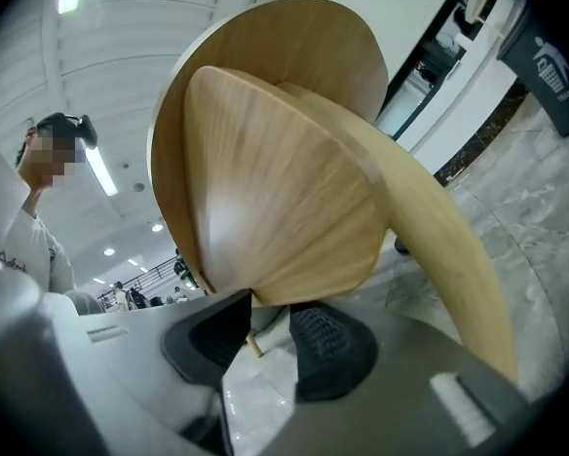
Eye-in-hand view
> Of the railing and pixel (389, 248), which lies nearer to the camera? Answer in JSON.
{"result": "pixel (389, 248)"}
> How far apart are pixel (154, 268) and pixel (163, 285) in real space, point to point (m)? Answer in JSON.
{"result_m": 1.27}
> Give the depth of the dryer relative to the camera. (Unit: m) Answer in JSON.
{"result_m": null}
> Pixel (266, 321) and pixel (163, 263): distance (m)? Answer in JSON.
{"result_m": 8.34}
